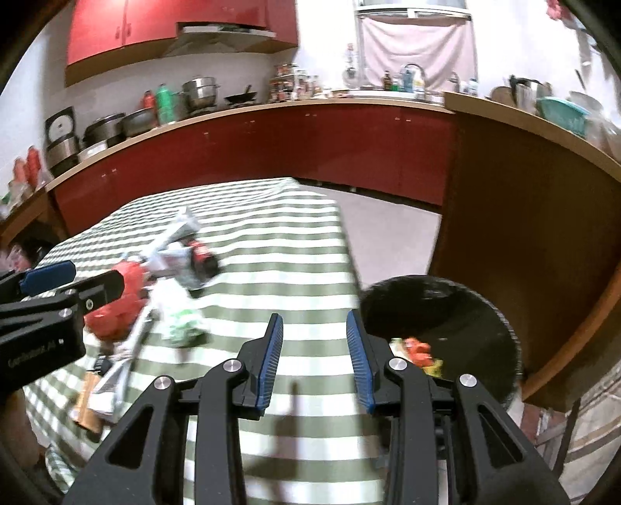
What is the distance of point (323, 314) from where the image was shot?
7.15 inches

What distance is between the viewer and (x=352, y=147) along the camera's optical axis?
160.4cm

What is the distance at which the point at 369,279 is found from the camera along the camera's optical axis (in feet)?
3.603

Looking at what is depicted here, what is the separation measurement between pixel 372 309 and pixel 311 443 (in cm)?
20.7

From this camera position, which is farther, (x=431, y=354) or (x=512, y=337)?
(x=431, y=354)

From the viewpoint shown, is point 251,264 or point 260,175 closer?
point 251,264

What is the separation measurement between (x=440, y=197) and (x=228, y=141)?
60.69 inches

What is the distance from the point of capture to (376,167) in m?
1.603

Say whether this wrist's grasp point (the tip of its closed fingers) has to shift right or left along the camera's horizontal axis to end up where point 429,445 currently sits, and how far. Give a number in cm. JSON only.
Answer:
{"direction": "right", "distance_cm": 2.9}

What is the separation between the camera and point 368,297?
0.284 metres

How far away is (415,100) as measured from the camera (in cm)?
151.2

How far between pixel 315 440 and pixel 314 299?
112mm

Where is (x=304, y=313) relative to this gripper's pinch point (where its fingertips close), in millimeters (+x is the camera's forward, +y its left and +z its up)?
(54, 9, -4)

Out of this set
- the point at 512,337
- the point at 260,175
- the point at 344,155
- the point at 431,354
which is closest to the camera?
the point at 512,337

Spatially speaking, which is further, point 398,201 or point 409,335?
point 398,201

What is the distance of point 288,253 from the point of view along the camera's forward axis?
244 millimetres

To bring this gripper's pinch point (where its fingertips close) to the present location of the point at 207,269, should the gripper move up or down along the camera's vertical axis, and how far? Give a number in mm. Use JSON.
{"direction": "up", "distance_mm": 29}

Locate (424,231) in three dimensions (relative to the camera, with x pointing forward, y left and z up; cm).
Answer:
(138.3, -69.2, 19.0)

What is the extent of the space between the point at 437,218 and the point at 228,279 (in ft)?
5.353

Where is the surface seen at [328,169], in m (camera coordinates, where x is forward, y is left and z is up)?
(1.837, -0.120, 0.747)

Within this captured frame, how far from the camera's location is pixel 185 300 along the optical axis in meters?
0.171

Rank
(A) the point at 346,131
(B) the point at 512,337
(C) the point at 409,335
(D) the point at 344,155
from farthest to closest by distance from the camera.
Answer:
(D) the point at 344,155 > (A) the point at 346,131 > (C) the point at 409,335 > (B) the point at 512,337

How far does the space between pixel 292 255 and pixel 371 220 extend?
1.359 metres

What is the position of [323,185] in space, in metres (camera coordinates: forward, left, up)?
(2.055, -0.087, 0.682)

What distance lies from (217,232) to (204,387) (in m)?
0.269

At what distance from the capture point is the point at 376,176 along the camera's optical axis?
164.5 centimetres

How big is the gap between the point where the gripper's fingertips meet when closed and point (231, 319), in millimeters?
86
